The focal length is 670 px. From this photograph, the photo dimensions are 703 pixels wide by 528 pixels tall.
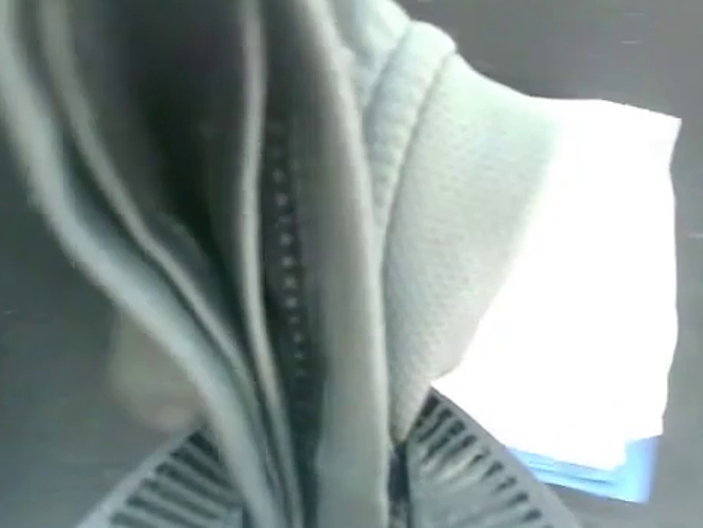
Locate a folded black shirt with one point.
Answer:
(229, 225)

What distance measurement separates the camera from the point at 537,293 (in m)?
0.310

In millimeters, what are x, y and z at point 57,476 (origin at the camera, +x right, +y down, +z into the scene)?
(-119, 86, 278)

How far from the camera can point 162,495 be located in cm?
10.5

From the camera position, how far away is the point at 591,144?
33.2 cm

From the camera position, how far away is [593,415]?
30.3 cm

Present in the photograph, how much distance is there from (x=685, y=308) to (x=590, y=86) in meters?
0.122

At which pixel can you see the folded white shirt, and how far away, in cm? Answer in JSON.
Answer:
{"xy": [573, 317], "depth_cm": 31.0}

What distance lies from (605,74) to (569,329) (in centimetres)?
13.7

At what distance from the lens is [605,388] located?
12.06 inches

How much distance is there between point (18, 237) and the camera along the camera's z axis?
0.294 m

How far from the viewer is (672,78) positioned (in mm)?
352

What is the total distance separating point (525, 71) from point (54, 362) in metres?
0.258

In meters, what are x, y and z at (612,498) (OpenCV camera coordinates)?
(0.120, 0.108, 0.303)

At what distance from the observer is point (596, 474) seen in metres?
0.298

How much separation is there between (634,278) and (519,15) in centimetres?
14.6

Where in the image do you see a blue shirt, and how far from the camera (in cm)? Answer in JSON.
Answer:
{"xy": [585, 468], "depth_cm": 29.8}
